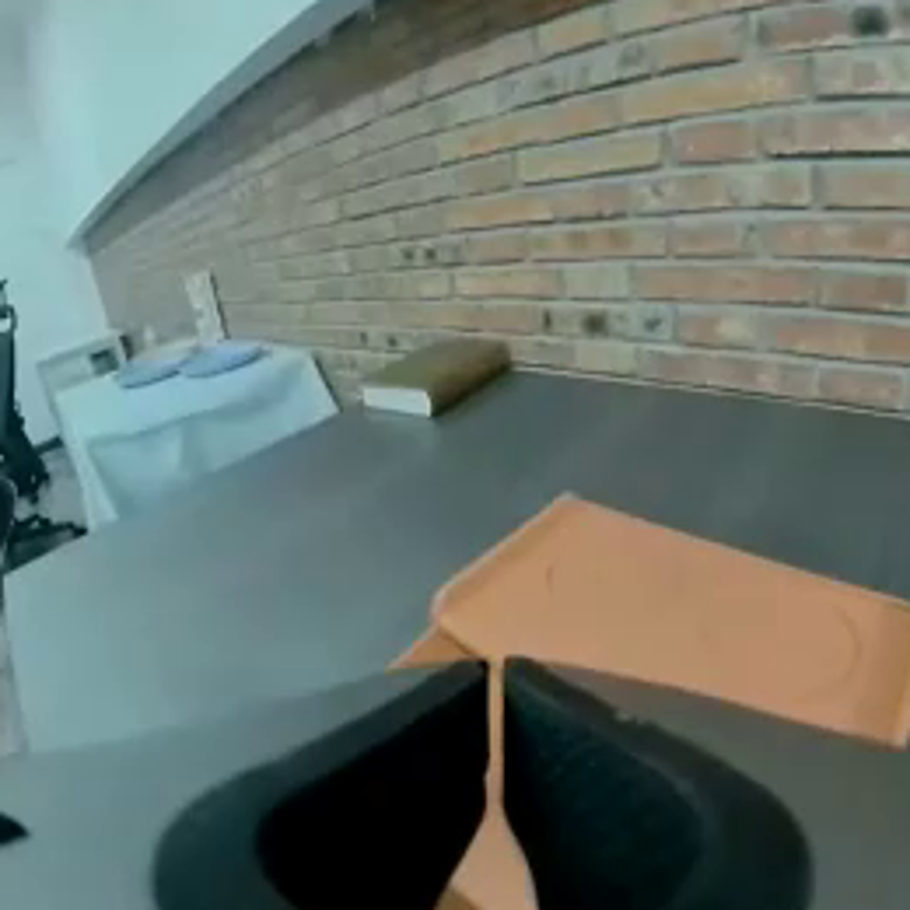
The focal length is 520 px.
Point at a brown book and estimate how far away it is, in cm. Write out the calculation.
Pixel: (432, 376)
Edges: (373, 408), (502, 343)
Apparent size = √((502 − 373)² + (408 − 343)²) = 144 px
Physical size ≈ 23.4 cm
Depth = focal length × physical size / apparent size = 520 × 23.4 / 144 = 84.5 cm
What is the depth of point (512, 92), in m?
0.69
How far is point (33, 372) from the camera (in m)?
2.69
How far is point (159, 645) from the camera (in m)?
0.38
